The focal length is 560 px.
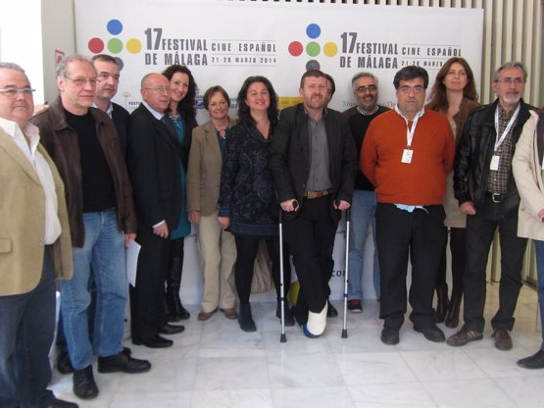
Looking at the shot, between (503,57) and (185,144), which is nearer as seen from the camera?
(185,144)

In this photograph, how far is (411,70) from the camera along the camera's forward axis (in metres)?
3.68

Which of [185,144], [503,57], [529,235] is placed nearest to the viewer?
[529,235]

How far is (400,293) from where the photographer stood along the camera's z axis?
12.9 feet

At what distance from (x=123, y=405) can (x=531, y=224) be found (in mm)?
2588

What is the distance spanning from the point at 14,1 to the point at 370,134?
2468 millimetres

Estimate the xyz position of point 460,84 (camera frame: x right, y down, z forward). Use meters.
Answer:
(1.35, -0.85, 3.95)

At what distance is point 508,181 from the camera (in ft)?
11.7

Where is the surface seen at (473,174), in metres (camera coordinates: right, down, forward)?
(1.36, -0.20, 3.71)

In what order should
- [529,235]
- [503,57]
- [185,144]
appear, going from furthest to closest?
[503,57] > [185,144] > [529,235]

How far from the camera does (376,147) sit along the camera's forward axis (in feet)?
12.6

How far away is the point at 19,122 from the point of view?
252 centimetres

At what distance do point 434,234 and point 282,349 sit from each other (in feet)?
4.28

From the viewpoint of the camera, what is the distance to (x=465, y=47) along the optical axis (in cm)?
470

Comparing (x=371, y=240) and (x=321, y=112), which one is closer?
(x=321, y=112)

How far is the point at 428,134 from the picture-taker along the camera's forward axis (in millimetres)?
3688

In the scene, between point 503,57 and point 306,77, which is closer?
point 306,77

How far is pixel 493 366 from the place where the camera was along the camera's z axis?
348 centimetres

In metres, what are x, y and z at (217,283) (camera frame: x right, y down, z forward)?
(-0.44, 0.64, 4.47)

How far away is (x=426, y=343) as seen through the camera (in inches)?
152

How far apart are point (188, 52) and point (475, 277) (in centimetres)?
282

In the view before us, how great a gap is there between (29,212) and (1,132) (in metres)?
0.36

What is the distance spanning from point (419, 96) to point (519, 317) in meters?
2.02
